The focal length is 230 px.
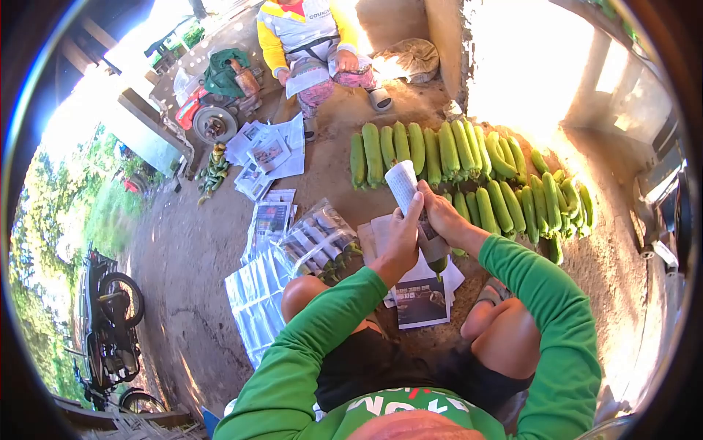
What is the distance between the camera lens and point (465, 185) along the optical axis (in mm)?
775

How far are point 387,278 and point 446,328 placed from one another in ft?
1.664

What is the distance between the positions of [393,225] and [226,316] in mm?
1032

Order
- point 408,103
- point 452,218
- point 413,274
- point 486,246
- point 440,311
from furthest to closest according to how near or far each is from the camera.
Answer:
point 408,103
point 413,274
point 440,311
point 452,218
point 486,246

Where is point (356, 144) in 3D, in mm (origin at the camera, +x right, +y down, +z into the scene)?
(22, -337, 919)

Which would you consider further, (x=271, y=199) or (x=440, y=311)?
(x=271, y=199)

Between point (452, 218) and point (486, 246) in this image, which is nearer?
point (486, 246)

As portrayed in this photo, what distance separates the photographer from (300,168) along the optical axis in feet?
3.489

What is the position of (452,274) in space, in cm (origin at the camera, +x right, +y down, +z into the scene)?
(36.2, 17.9, 73.6)

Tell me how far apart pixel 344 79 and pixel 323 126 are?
39.2 cm

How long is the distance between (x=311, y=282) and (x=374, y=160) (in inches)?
22.72

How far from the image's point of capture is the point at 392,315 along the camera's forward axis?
2.534 ft

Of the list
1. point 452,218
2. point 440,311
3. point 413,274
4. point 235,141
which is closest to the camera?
point 452,218

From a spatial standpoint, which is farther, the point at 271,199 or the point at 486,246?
the point at 271,199

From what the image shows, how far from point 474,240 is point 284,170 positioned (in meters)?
0.968

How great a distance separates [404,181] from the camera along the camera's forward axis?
0.420 meters

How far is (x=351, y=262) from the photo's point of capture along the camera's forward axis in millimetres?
844

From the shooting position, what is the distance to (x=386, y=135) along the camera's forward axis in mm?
873

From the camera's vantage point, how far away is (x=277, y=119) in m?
1.222

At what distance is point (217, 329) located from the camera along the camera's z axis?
3.224ft

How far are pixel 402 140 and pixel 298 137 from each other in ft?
1.873

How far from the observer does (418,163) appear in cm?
80.8

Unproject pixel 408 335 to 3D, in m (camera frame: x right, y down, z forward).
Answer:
(0.211, 0.406, 0.739)
